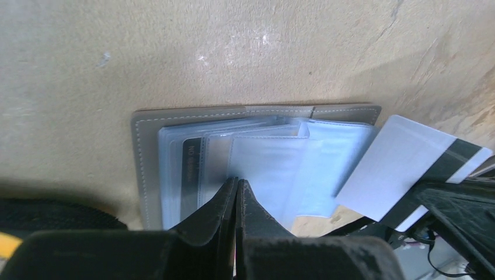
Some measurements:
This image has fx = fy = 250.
(1) Where's the thin credit card at (191,146) relative to the claw, left or right?
Solution: Left
(2) How far in front of the tool tip does the white credit card at (415,154) sit along the tool axis, ignoring sideways offset?
Solution: 1.5 centimetres
(3) How far forward is the thin credit card at (191,146), measured from the fingertips along where the gripper points?
Solution: 0.6 centimetres
(4) To get my fingers lined up with the white credit card at (415,154), which way and how far do I move sideways?
Solution: 10.8 centimetres to the right
